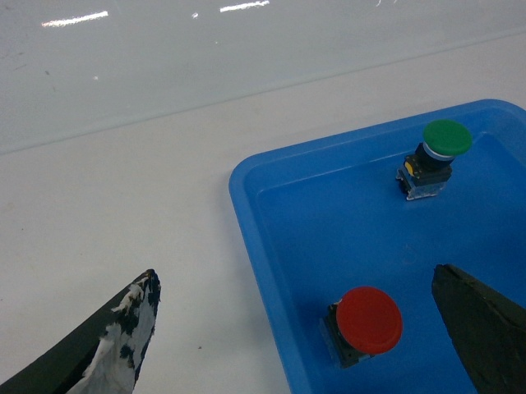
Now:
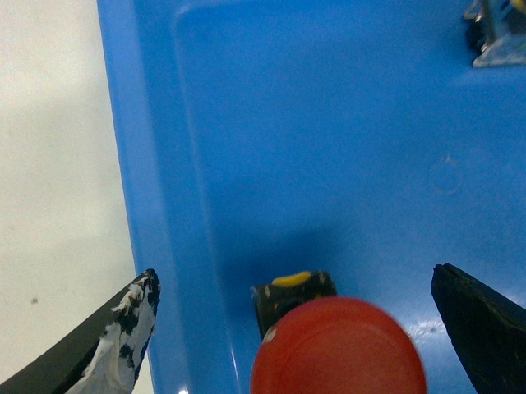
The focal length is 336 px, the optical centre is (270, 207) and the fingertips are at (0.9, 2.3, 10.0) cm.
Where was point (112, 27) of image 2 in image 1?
[236, 199]
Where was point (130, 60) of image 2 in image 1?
[247, 212]
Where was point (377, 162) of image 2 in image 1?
[370, 252]
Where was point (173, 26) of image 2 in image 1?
[256, 199]
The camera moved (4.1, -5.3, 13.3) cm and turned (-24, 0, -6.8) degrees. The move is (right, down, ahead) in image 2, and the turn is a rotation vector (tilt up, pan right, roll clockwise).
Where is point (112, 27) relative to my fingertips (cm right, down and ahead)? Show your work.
Same point in image 1: (236, 199)
Lens distortion: small
Corrected for the turn = (236, 199) rotated by (24, 0, 6.8) degrees = (243, 43)
Shift in x = 243 - 112 = 131 px
Pixels from centre = 243 - 270 = -27 px
Depth = (focal length * move right - pixels from centre * move ahead) / shift = (336 * 4.1 - (-27) * 13.3) / 131 = (1377.6 - (-359.1)) / 131 = 1736.7 / 131 = 13.3 cm
Right of the camera = (x - centre x) * depth / focal length = (112 - 270) * 13.3 / 336 = -6.3 cm
Down from the camera = (y - centre y) * depth / focal length = (27 - 207) * 13.3 / 336 = -7.1 cm
Offset = (right, down, depth) - fingertips = (-6.3, -7.1, 13.3) - (0.9, 2.3, 10.0) = (-7.2, -9.4, 3.3) cm
Between the fingers? no
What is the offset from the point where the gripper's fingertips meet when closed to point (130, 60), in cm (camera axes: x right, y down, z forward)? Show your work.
Same point in image 1: (247, 212)
Lens distortion: small
Corrected for the turn = (247, 212) rotated by (24, 0, 6.8) degrees = (253, 61)
Shift in x = 253 - 130 = 123 px
Pixels from centre = 253 - 270 = -17 px
Depth = (focal length * move right - pixels from centre * move ahead) / shift = (336 * 4.1 - (-17) * 13.3) / 123 = (1377.6 - (-226.1)) / 123 = 1603.7 / 123 = 13.0 cm
Right of the camera = (x - centre x) * depth / focal length = (130 - 270) * 13.0 / 336 = -5.4 cm
Down from the camera = (y - centre y) * depth / focal length = (60 - 207) * 13.0 / 336 = -5.7 cm
Offset = (right, down, depth) - fingertips = (-5.4, -5.7, 13.0) - (0.9, 2.3, 10.0) = (-6.3, -8.0, 3.0) cm
Between the fingers? no
